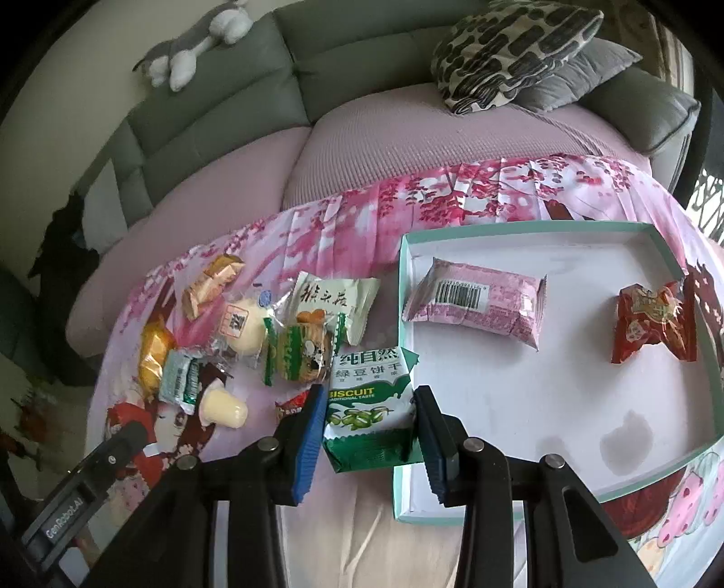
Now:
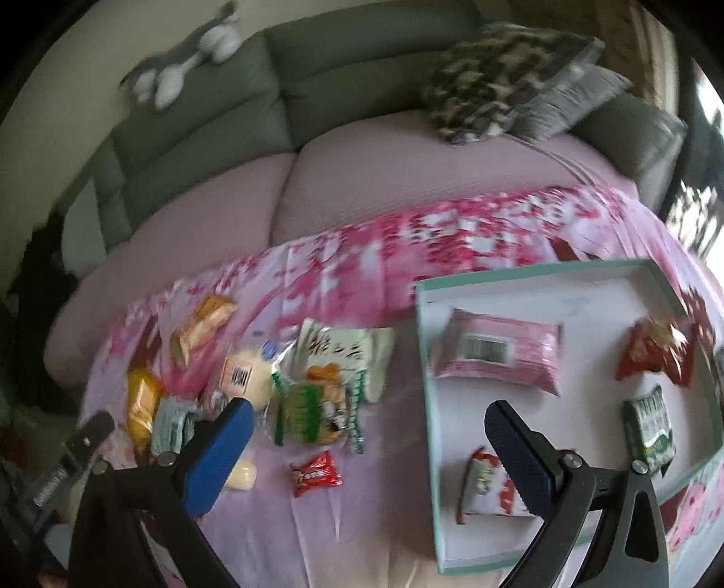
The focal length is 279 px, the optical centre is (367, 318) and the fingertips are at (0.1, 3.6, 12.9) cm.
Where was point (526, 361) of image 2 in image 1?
[501, 308]
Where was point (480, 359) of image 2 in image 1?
[453, 303]
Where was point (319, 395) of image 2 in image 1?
[302, 335]
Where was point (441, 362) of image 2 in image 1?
[415, 305]
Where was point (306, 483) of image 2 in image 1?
[286, 418]
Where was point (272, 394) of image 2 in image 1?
[265, 337]
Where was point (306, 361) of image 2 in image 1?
[297, 308]
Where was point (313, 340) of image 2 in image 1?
[305, 289]
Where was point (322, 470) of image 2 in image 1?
[300, 406]
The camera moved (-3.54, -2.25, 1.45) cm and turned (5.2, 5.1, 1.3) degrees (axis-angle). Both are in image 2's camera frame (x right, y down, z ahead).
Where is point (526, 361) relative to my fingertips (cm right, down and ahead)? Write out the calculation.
In image 1: (501, 308)
Lens distortion: too large to triangulate
Depth by eye: about 16.9 cm
Right of the camera: about 11.1 cm
Down from the camera: about 2.9 cm
Offset = (right, down, depth) - fingertips = (11.1, 2.9, 16.9) - (0.1, 3.6, 12.9) = (11.0, -0.7, 4.0) cm
Between the fingers? no
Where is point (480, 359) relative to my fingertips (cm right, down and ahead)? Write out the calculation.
In image 1: (453, 303)
Lens distortion: too large to triangulate
Depth by eye: about 17.9 cm
Right of the camera: about 7.8 cm
Down from the camera: about 2.8 cm
Offset = (right, down, depth) - fingertips = (7.8, 2.8, 17.9) - (0.1, 3.6, 12.9) = (7.7, -0.8, 5.0) cm
Between the fingers? no
